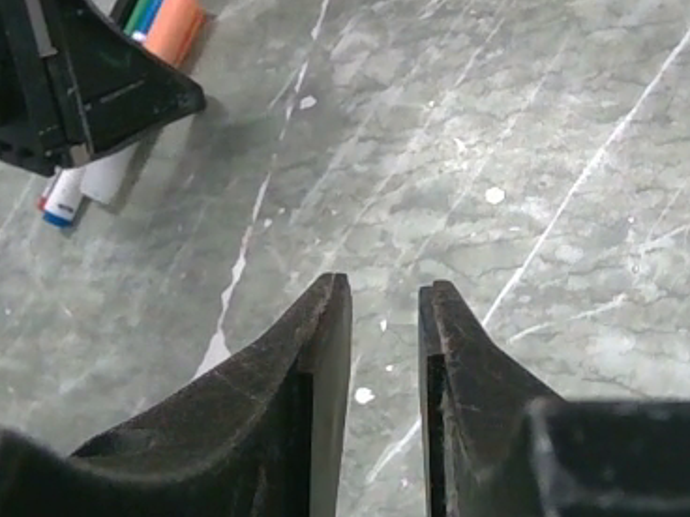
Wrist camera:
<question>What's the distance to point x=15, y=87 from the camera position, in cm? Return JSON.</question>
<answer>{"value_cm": 32.2}</answer>
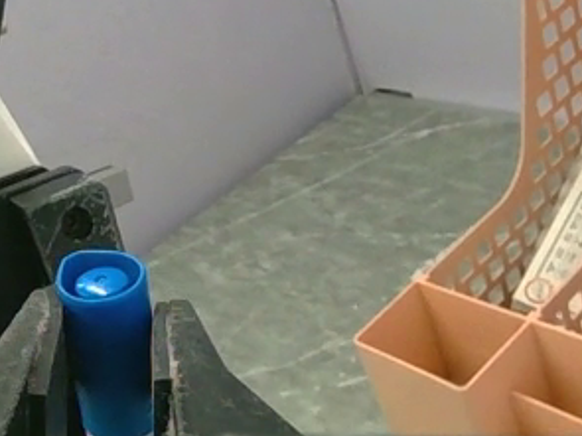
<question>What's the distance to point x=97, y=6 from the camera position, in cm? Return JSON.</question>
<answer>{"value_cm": 80.3}</answer>
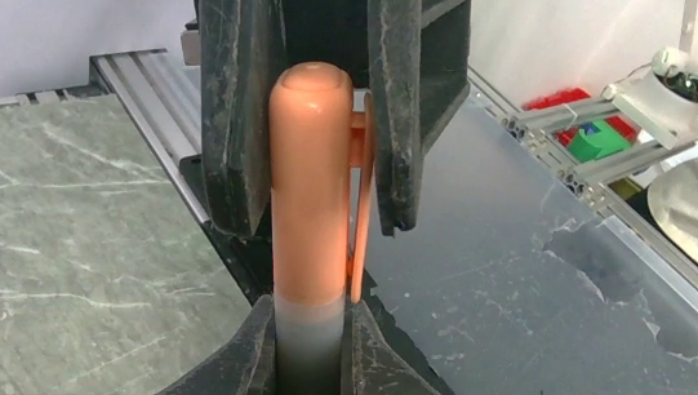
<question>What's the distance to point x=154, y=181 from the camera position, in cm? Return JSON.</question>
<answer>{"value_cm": 55.4}</answer>
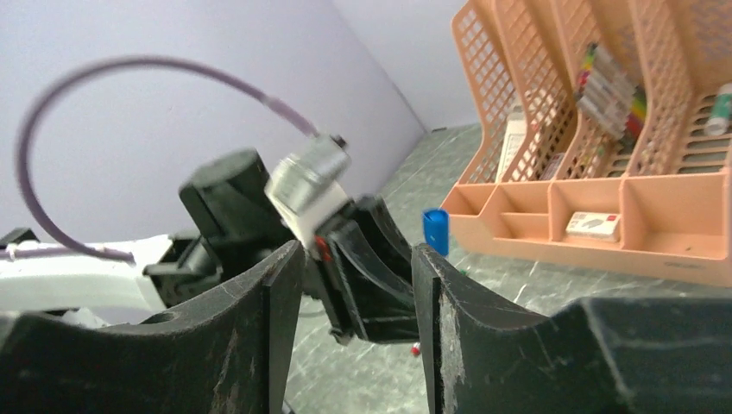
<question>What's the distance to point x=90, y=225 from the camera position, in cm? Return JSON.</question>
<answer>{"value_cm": 65.6}</answer>
